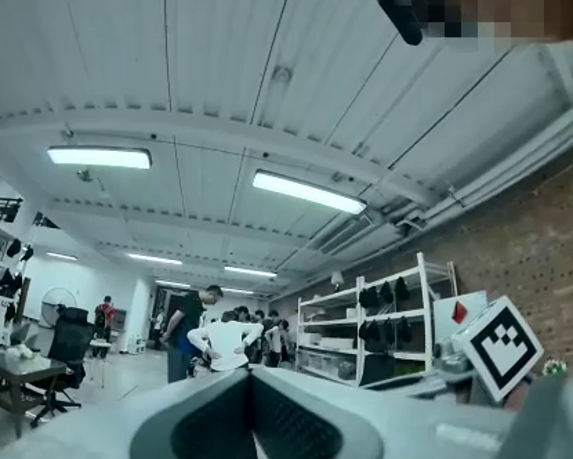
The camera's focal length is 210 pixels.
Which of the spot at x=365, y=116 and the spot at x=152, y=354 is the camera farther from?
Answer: The spot at x=152, y=354.
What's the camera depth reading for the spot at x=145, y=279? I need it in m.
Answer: 3.79 m.
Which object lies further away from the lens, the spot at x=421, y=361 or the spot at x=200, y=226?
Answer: The spot at x=200, y=226.
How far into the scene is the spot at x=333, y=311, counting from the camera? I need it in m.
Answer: 3.82 m.
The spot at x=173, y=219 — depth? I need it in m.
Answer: 2.96 m.
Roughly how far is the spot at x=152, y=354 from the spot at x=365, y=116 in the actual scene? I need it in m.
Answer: 6.25 m.
